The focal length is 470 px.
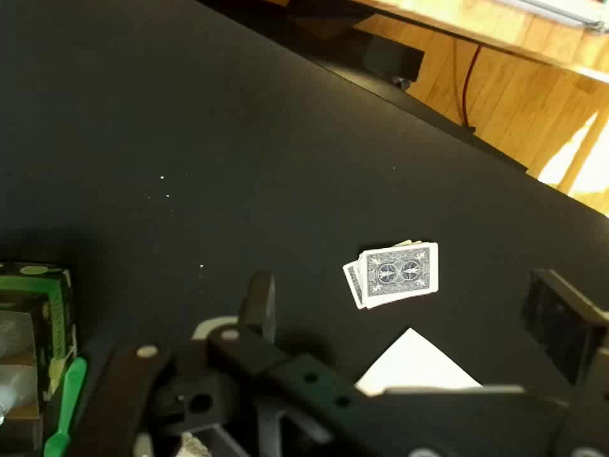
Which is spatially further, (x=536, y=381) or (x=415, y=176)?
(x=536, y=381)

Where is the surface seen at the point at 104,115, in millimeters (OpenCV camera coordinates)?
(-199, -113, 469)

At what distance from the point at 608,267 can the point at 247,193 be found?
0.47 meters

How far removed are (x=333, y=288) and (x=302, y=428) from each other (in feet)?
1.57

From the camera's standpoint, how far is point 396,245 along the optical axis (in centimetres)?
55.1

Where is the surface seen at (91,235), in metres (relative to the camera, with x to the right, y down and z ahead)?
(-0.228, 0.007, 0.504)

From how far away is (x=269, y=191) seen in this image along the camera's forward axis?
0.51 meters

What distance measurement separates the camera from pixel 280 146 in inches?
19.65

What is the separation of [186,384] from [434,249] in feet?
1.58

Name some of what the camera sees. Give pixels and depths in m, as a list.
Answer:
- green spoon [68,400]: 0.553 m

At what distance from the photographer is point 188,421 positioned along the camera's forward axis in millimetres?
111

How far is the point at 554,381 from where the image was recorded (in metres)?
0.65

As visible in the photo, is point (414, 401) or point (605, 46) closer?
point (414, 401)

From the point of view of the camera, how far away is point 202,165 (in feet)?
1.63

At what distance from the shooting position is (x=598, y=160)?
1383mm

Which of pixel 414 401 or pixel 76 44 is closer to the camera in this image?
pixel 414 401

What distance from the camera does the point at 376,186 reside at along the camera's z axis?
52.6 cm

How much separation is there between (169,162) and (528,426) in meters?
0.46
